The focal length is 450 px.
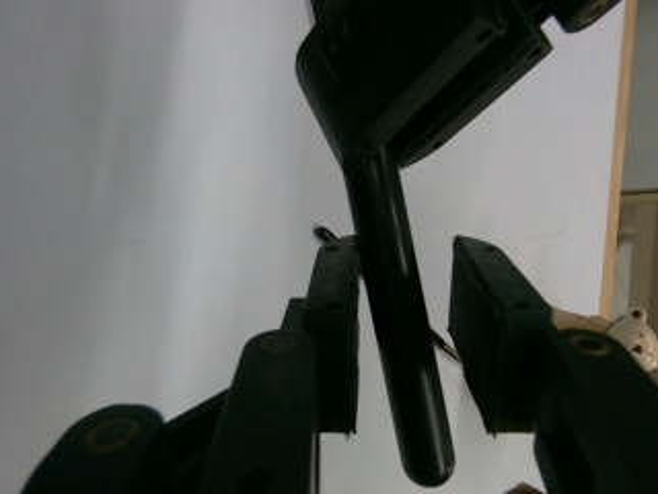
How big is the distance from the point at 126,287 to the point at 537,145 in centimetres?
30.8

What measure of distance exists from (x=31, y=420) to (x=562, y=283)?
0.370 metres

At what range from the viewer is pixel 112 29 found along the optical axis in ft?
0.514

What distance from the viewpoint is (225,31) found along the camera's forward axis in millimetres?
181

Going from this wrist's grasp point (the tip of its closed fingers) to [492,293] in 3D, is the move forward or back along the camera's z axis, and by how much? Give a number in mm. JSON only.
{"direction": "back", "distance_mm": 33}

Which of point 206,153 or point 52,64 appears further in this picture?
point 206,153

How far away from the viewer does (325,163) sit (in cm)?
21.3

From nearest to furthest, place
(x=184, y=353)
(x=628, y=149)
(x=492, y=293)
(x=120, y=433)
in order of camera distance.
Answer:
(x=120, y=433), (x=492, y=293), (x=184, y=353), (x=628, y=149)

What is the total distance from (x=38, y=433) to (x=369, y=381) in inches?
5.57

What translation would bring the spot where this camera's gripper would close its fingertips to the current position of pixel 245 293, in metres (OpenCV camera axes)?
(-0.052, 0.013, 0.078)

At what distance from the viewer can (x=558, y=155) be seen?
360mm

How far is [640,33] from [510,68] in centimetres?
164.3

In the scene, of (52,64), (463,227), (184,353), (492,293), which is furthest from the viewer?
(463,227)

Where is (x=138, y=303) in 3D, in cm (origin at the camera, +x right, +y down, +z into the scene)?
(-6.7, 2.0, 16.4)

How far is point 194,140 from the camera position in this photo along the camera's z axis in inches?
6.88

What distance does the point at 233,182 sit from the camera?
7.27 inches

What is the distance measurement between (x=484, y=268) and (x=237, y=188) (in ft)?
0.408

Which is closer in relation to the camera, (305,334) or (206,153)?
(305,334)

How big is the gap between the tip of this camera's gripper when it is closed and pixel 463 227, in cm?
18.4

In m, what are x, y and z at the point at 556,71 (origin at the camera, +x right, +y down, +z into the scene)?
(0.189, -0.146, 0.354)

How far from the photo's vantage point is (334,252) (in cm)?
8.8

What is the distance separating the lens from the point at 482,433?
29.8 cm

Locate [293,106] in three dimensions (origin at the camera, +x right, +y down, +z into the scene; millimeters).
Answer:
(-16, -63, 201)

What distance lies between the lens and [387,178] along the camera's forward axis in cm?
9.4

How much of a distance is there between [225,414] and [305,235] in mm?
153

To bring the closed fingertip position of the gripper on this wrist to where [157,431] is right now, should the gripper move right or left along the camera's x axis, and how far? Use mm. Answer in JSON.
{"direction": "left", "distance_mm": 40}

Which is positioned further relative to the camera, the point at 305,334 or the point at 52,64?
the point at 52,64
